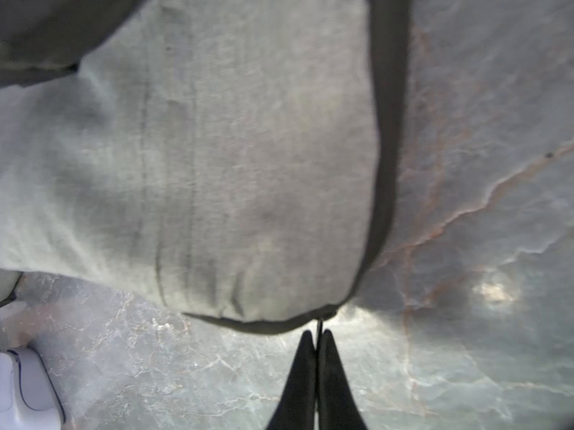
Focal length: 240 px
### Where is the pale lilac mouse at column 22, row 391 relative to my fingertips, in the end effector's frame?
Left by 30.9 centimeters, down by 18.7 centimeters and forward by 8.6 centimeters.

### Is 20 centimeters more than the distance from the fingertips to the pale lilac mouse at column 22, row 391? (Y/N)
N.

